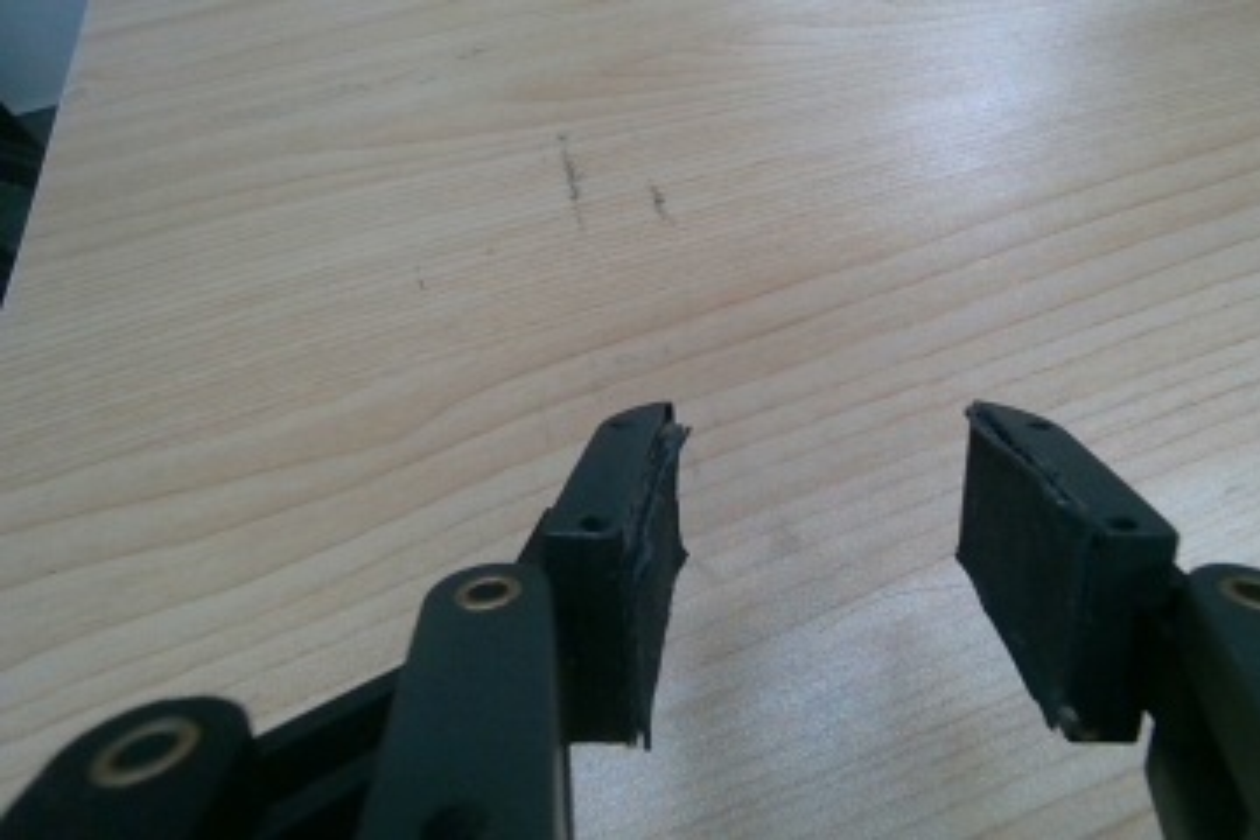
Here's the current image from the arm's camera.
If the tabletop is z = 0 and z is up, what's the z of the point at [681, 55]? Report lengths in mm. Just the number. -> 0
